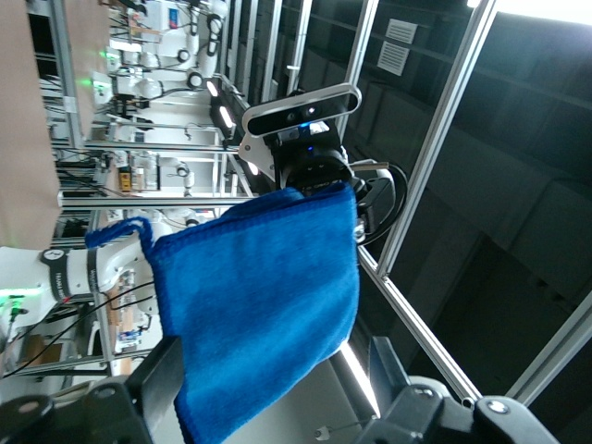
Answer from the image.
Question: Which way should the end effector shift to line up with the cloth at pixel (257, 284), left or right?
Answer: left

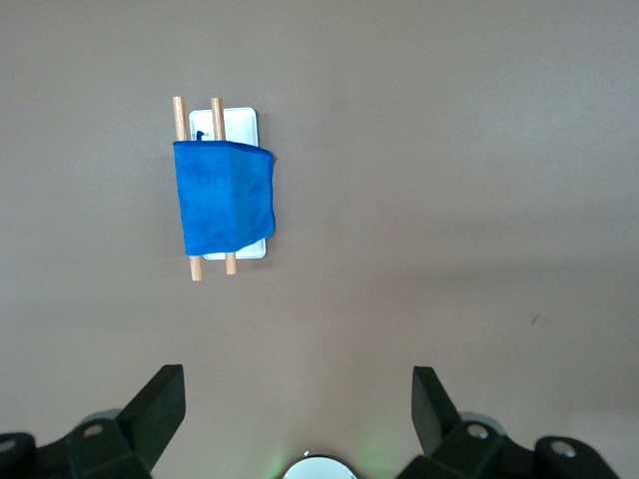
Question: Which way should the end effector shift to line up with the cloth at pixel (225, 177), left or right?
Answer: left

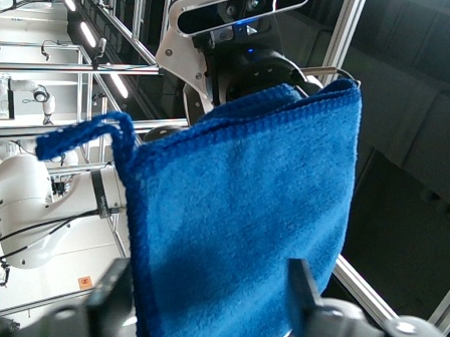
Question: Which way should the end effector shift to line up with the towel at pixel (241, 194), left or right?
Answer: right

